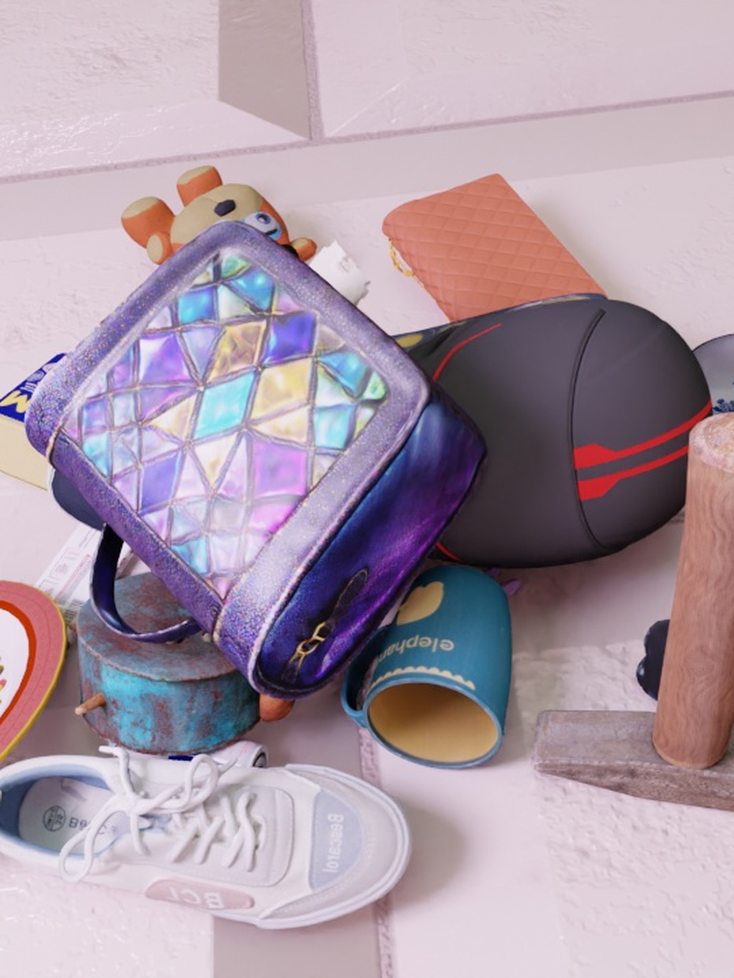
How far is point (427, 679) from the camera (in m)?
0.718
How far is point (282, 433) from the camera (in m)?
0.625
